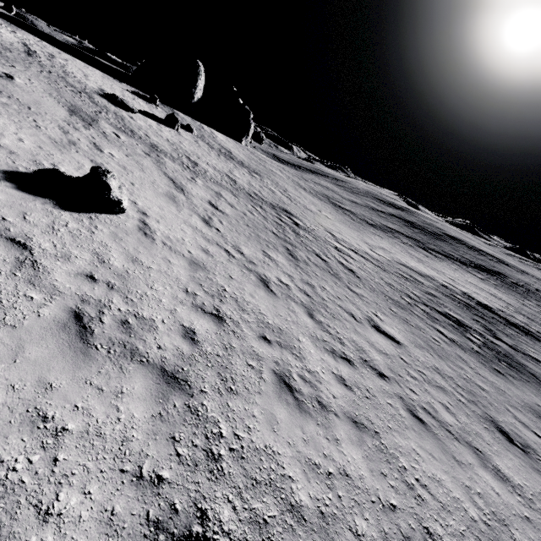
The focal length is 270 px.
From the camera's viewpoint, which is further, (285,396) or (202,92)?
(202,92)

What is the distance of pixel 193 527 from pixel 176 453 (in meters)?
0.85

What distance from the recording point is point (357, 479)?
4910mm

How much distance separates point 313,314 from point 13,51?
23.2 metres

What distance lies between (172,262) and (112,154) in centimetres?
778

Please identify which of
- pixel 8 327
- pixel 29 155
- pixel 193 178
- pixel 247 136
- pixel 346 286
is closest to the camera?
pixel 8 327

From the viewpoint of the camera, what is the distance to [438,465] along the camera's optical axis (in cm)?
620

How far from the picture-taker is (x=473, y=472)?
6.55m

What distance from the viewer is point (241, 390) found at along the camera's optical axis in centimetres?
521

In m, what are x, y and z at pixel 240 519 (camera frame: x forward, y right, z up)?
(3.53, -0.39, -3.24)

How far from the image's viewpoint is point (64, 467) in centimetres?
307

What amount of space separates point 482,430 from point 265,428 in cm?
778

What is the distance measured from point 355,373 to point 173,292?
17.9 ft

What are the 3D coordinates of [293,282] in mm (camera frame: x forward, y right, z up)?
(10906, 937, -494)

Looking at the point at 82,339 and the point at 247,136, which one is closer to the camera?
the point at 82,339

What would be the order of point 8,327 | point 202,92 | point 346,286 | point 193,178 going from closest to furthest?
point 8,327 → point 346,286 → point 193,178 → point 202,92

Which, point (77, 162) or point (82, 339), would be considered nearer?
point (82, 339)

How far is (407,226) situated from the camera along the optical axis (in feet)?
163

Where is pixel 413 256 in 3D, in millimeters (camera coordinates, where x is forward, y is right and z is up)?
(31031, 16437, 1600)

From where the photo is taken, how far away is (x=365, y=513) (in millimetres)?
4465

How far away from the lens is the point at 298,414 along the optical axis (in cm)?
545

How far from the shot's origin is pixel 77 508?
113 inches

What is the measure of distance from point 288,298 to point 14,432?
738cm
